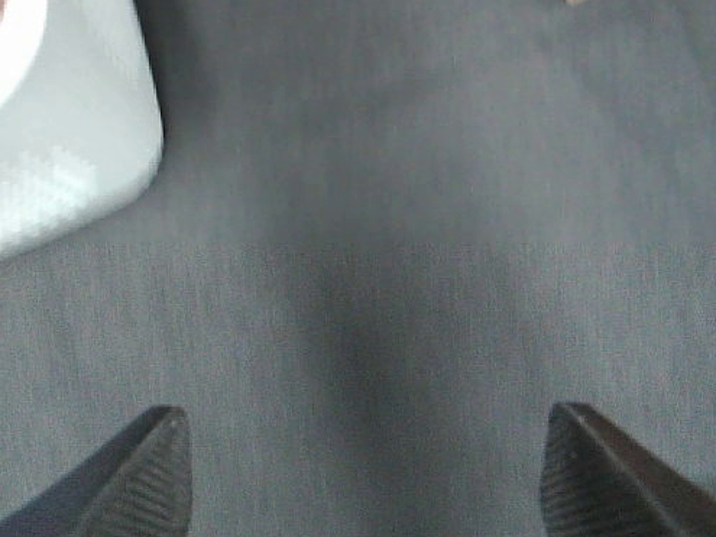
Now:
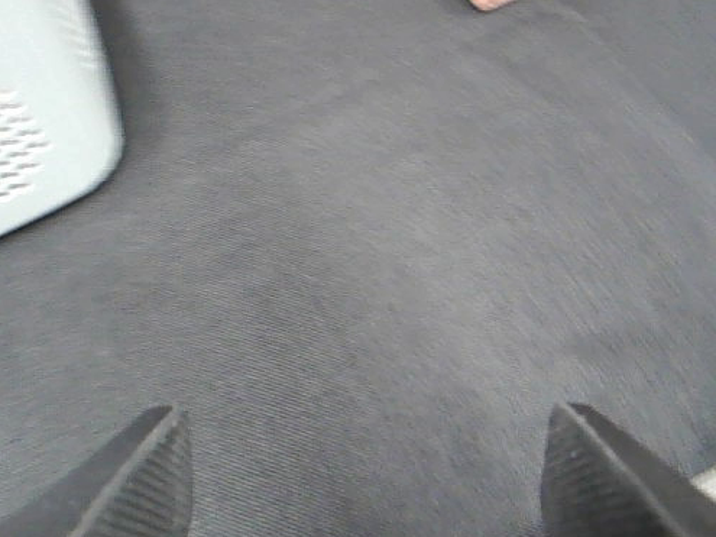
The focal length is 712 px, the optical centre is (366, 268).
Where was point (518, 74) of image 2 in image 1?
[592, 86]
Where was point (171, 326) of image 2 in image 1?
[221, 342]
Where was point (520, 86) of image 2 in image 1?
[590, 102]
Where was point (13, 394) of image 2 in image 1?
[77, 394]
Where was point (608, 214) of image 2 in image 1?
[648, 271]
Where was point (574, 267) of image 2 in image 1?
[605, 325]
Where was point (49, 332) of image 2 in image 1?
[106, 335]
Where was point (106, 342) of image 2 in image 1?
[160, 351]
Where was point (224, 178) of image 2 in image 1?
[274, 180]
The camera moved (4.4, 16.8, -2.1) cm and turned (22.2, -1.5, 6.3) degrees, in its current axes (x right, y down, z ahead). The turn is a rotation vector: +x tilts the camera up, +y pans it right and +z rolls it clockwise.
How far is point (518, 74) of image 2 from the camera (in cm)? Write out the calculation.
In image 1: (592, 86)
Lens distortion: small
Without the rotation = (592, 86) rotated by (-22.2, 1.5, -6.3) degrees = (600, 341)
Shift in y = 341 - 74 = 267 px
Pixels from centre = 341 - 268 = 73 px
Depth = (focal length * move down - pixels from centre * move ahead) / shift = (712 * 16.8 - 73 * (-2.1)) / 267 = (11961.6 - (-153.3)) / 267 = 12114.9 / 267 = 45.4 cm
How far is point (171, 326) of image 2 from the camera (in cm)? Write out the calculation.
In image 1: (221, 342)
Lens distortion: small
Without the rotation = (221, 342) rotated by (-22.2, 1.5, -6.3) degrees = (249, 664)
Shift in y = 664 - 326 = 338 px
Pixels from centre = 664 - 268 = 396 px
Depth = (focal length * move down - pixels from centre * move ahead) / shift = (712 * 16.8 - 396 * (-2.1)) / 338 = (11961.6 - (-831.6)) / 338 = 12793.2 / 338 = 37.8 cm
